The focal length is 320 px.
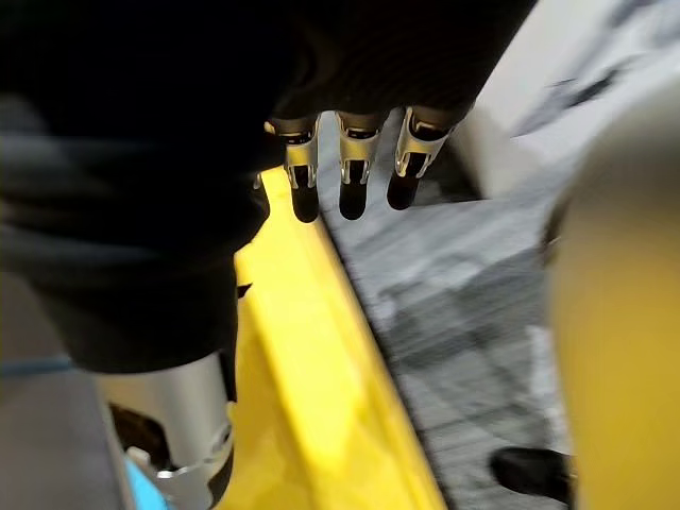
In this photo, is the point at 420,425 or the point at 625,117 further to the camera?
the point at 420,425

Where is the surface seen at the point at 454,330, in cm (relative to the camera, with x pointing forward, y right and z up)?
(54.5, 20.7, -10.9)

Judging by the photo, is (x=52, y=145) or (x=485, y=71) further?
(x=485, y=71)

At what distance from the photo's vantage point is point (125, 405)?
0.058 meters

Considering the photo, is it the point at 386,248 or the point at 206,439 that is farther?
the point at 386,248

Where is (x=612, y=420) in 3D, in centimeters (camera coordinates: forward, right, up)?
(13.1, 11.6, -6.3)

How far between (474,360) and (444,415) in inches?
4.26

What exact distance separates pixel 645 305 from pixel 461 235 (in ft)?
1.424

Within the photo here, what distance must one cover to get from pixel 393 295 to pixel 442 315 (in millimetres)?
91

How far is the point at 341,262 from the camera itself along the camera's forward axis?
641 millimetres

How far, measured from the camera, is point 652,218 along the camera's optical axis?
0.133 meters

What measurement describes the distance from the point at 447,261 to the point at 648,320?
1.424 ft

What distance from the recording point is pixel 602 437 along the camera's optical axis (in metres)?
0.134

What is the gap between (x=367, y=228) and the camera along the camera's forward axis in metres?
0.620

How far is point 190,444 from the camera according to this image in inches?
2.53

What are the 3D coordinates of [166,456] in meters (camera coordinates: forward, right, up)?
(0.062, -0.032, -0.037)

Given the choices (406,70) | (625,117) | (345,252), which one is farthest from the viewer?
(345,252)

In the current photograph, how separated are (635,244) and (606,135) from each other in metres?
0.068

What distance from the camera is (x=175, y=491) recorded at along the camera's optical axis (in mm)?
67

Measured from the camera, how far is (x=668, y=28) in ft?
0.860

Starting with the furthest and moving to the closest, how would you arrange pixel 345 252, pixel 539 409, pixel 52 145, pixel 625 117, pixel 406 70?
1. pixel 345 252
2. pixel 539 409
3. pixel 625 117
4. pixel 406 70
5. pixel 52 145

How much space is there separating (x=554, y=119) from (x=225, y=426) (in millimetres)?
426

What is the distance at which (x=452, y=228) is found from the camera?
553mm
